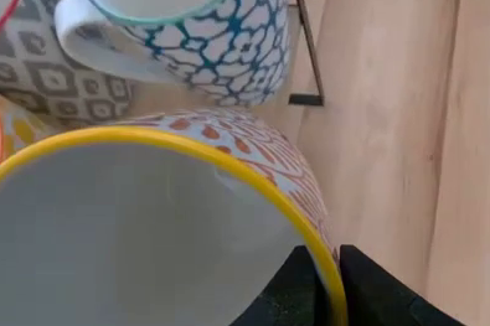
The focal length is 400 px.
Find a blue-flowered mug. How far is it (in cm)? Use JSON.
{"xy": [201, 15], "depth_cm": 15.9}
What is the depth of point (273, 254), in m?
0.154
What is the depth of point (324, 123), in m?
0.408
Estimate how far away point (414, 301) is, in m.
0.073
